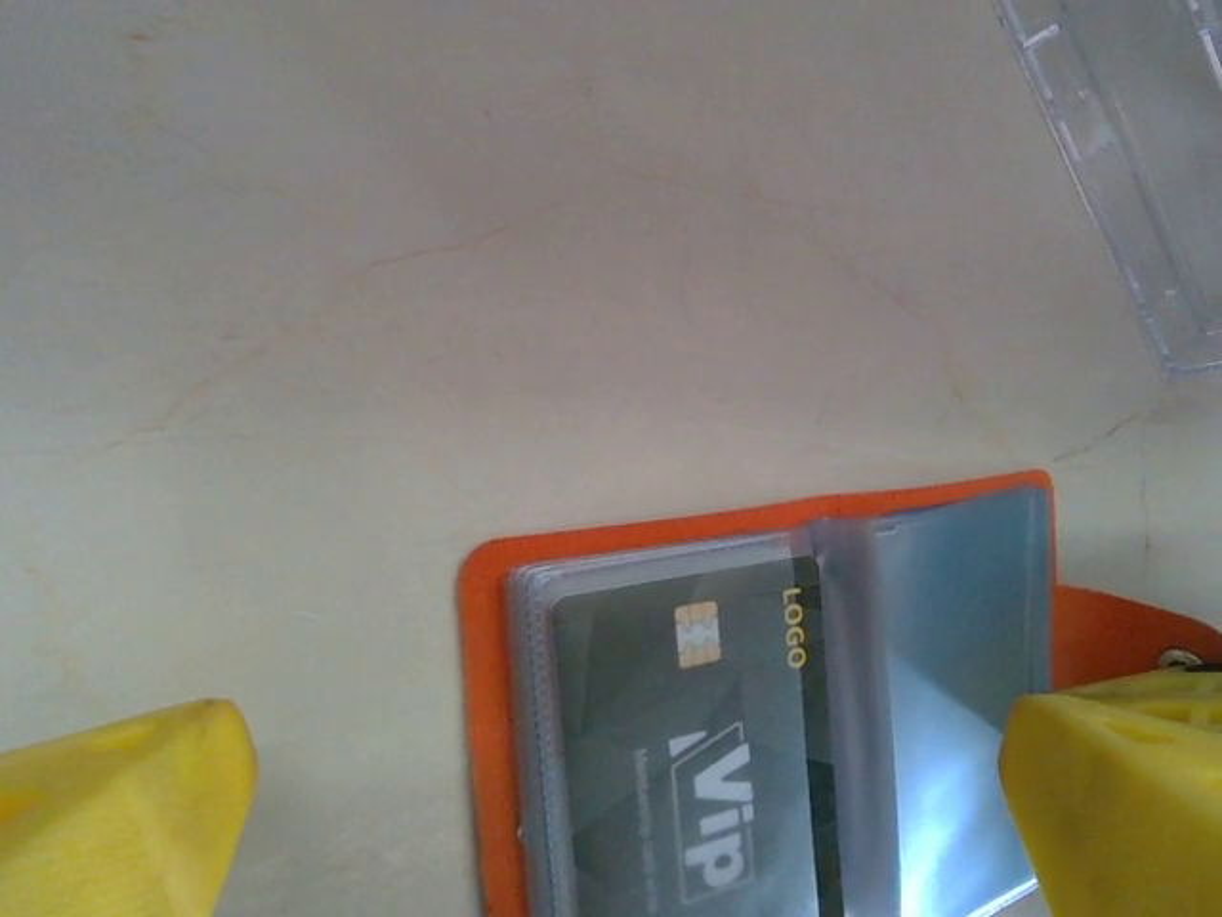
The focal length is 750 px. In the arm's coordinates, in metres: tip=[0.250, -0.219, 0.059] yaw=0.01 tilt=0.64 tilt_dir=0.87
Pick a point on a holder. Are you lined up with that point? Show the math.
Holder: at (487, 728)
Going straight down, the gripper lands at: (534, 673)
Error right in the picture ≈ -0.006 m
Error up in the picture ≈ -0.011 m
Picture right, in the arm's axes = (cos(yaw), sin(yaw)) = (cos(0.01), sin(0.01)) = (1.000, 0.010)
Picture up, in the arm's axes = (-sin(yaw), cos(yaw)) = (-0.010, 1.000)
Move = error right · picture right + error up · picture up = -0.006 · (1.000, 0.010) + (-0.011) · (-0.010, 1.000) = (-0.006, -0.011) m
New position = tip + move = (0.250, -0.219) + (-0.006, -0.011) = (0.244, -0.230) m
Distance to move = √((-0.006)² + (-0.011)²) = 0.013 m
Lined up (within 0.02 m)? 0.013 < 0.02, so yes
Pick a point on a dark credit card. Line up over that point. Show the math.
Dark credit card: at (707, 753)
Going straight down, the gripper lands at: (534, 673)
Error right in the picture ≈ 0.032 m
Error up in the picture ≈ -0.017 m
Picture right, in the arm's axes = (cos(yaw), sin(yaw)) = (cos(0.01), sin(0.01)) = (1.000, 0.010)
Picture up, in the arm's axes = (-sin(yaw), cos(yaw)) = (-0.010, 1.000)
Move = error right · picture right + error up · picture up = 0.032 · (1.000, 0.010) + (-0.017) · (-0.010, 1.000) = (0.032, -0.017) m
New position = tip + move = (0.250, -0.219) + (0.032, -0.017) = (0.282, -0.236) m
Distance to move = √(0.032² + (-0.017)²) = 0.036 m
Lined up before the move (within 0.02 m)? 0.036 ≥ 0.02, so no
